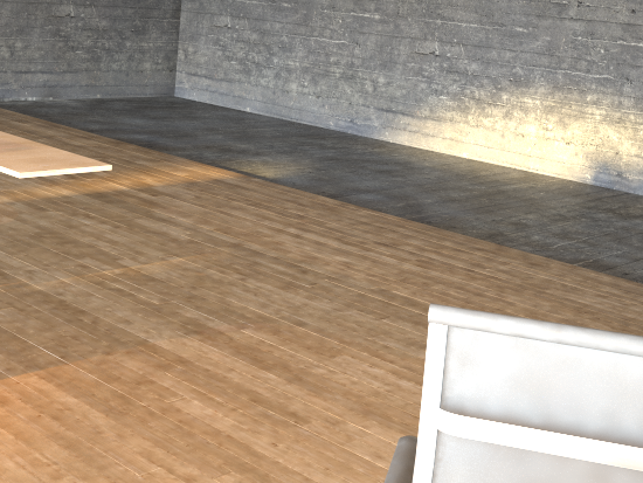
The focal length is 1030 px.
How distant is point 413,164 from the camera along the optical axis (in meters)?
9.26

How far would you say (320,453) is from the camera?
335 cm

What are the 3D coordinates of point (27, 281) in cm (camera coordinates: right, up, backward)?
(-133, -18, -473)

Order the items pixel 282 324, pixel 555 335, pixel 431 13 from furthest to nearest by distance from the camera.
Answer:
pixel 431 13
pixel 282 324
pixel 555 335

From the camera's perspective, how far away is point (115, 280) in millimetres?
4868

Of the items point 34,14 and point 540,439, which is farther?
point 34,14

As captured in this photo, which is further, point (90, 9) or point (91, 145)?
point (90, 9)

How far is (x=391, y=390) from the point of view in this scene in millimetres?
3903

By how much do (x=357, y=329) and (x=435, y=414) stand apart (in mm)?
3028

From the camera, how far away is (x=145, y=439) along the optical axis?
3.33 meters

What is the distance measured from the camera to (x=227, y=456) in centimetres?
327

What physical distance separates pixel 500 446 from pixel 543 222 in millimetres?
5989

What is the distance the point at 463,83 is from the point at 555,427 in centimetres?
855

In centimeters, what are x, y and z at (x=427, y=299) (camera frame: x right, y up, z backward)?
(50, -27, -502)

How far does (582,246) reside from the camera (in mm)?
6753

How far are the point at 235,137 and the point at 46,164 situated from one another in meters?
6.30

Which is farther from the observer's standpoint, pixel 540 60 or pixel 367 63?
pixel 367 63

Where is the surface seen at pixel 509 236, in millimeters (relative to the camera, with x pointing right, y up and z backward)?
(1216, 39, -6822)

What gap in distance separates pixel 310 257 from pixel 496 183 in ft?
11.6

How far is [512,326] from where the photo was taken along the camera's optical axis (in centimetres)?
144

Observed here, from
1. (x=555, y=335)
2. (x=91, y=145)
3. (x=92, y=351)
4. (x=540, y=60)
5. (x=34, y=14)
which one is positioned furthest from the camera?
(x=34, y=14)

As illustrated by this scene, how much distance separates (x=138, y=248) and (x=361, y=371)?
1.82 meters

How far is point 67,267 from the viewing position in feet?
16.4
